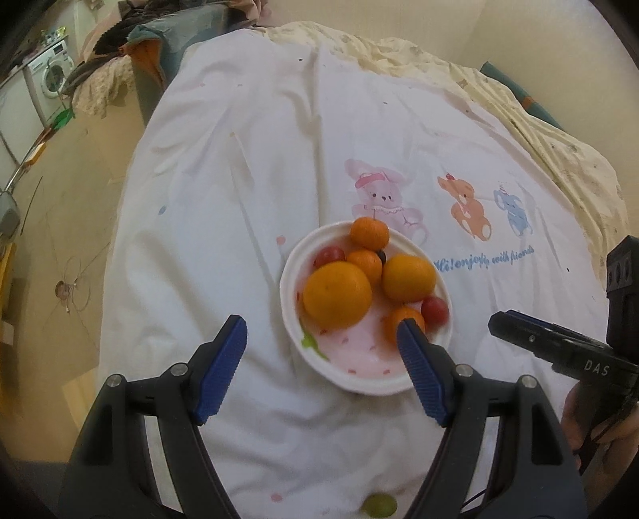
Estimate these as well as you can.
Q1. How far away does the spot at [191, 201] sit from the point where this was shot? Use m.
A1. 0.242

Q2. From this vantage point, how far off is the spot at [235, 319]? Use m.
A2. 0.108

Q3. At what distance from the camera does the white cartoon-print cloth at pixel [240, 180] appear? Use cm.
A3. 28.5

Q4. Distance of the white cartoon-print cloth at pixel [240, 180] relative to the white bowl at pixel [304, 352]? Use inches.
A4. 8.4

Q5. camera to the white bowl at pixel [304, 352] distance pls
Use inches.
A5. 7.9

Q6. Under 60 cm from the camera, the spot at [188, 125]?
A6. yes

